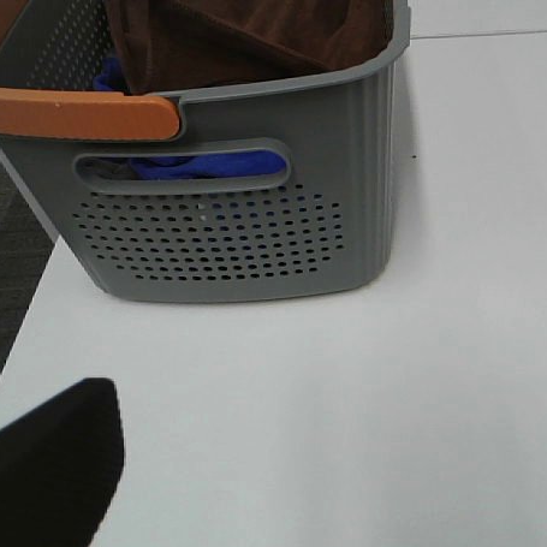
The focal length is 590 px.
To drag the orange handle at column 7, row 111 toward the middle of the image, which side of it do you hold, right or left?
right
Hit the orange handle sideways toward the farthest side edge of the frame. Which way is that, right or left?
right
